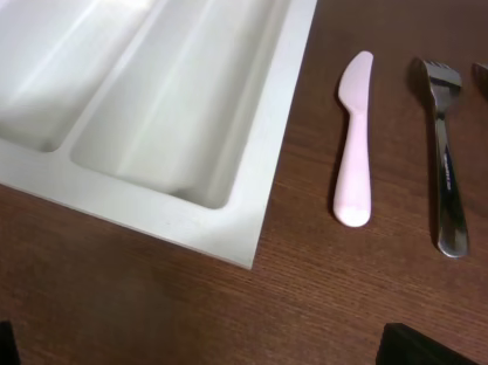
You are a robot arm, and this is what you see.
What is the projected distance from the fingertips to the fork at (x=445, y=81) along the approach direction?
Approximately 22.6 centimetres

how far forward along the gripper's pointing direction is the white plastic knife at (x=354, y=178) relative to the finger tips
Approximately 15.0 centimetres

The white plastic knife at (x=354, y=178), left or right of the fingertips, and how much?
Right 9.9 centimetres

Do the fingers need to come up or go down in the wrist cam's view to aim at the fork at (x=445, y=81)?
Up

